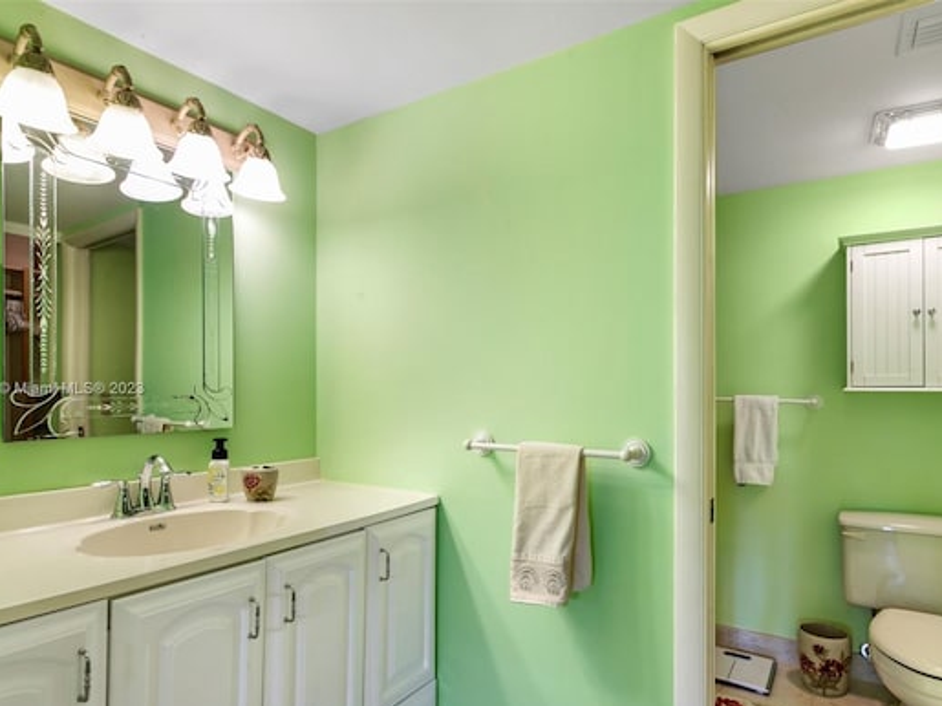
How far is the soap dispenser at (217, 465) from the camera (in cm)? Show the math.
Edges: (218, 437), (218, 502)
Physical size ≈ 19.9 cm
Apparent size = 502 - 437 = 65 px
Focal length ≈ 520 px
Depth = focal length × physical size / apparent size = 520 × 19.9 / 65 = 159.2 cm
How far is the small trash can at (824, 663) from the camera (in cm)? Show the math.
Edges: (824, 621), (824, 696)
Physical size ≈ 31.7 cm
Apparent size = 696 - 621 = 75 px
Depth = focal length × physical size / apparent size = 520 × 31.7 / 75 = 219.8 cm
